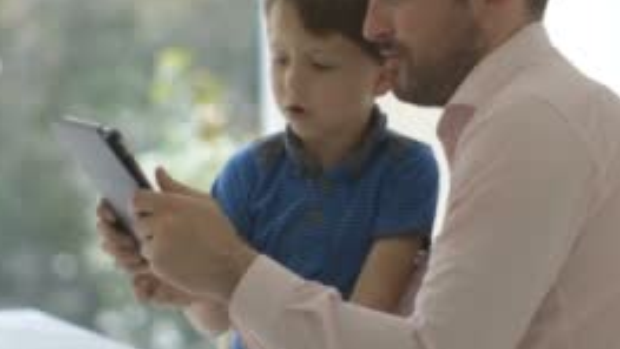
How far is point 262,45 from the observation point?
16.5 feet

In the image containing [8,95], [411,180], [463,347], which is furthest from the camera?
[8,95]

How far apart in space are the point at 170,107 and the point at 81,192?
0.31 metres

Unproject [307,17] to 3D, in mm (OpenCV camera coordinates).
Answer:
(-3, -181, 2554)

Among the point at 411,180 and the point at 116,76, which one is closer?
the point at 411,180

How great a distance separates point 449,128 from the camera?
214 cm

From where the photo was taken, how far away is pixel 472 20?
2123 mm

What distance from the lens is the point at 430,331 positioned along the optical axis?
1914mm

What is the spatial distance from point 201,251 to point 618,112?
41 cm

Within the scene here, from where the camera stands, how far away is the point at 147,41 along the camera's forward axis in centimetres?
539

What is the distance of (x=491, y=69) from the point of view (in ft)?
6.89

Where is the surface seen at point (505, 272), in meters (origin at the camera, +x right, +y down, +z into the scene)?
(0.17, 0.08, 1.93)

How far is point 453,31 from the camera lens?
213 centimetres

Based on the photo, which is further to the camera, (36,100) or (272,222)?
(36,100)

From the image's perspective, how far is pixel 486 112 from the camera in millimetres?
2021

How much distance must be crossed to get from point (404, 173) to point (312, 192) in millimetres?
118

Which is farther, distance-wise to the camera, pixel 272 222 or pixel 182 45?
pixel 182 45

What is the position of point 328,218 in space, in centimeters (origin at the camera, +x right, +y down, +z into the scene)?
(2, 5, 256)

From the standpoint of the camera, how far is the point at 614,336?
2.03 meters

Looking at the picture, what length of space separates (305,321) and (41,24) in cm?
351

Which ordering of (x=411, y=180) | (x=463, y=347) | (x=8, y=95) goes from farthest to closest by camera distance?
(x=8, y=95)
(x=411, y=180)
(x=463, y=347)

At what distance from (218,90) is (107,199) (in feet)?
9.25

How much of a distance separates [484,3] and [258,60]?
2954 millimetres
